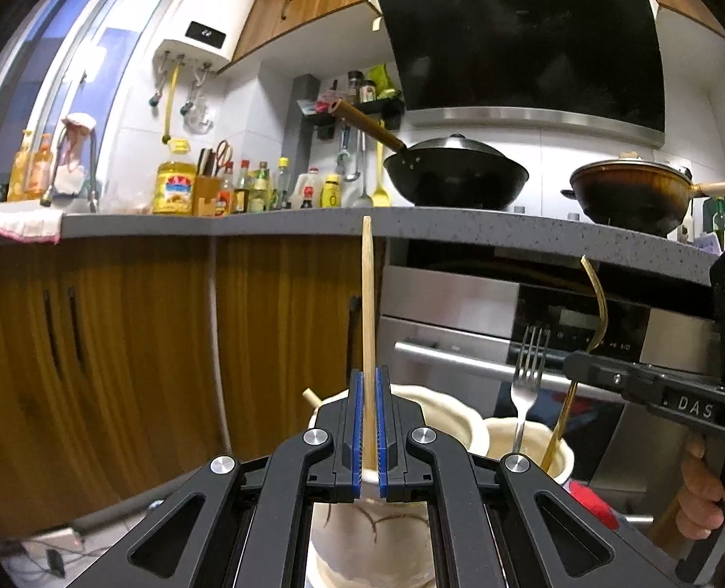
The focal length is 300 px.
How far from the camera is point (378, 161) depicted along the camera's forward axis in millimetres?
1024

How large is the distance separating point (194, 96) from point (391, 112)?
86.1cm

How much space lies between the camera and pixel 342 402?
0.323ft

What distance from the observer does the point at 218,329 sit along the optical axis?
0.719m

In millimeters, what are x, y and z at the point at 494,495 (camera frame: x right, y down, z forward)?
(34, 53, 60)

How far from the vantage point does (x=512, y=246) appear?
0.324 meters

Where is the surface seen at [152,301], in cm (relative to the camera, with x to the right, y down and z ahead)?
(-48.0, 1.2, 56.6)

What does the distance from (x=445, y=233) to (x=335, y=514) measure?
33.5 centimetres

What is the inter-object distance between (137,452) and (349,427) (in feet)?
2.585

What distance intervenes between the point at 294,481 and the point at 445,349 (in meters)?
0.376

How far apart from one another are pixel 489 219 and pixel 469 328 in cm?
14.9

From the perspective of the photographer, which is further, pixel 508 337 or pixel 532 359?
pixel 508 337

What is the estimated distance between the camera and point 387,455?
0.072 meters

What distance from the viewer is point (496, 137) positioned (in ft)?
2.718

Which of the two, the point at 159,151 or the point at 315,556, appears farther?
the point at 159,151

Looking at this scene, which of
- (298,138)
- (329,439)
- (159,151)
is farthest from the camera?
(298,138)

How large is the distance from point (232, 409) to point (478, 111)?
1.168 metres

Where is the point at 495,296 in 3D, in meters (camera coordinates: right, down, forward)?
(0.174, 0.003, 0.367)

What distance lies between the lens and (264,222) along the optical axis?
54.5 centimetres

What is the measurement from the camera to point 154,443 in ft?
1.839

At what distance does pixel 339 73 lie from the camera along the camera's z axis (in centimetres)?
107.6

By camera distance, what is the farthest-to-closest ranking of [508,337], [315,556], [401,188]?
[401,188] → [508,337] → [315,556]
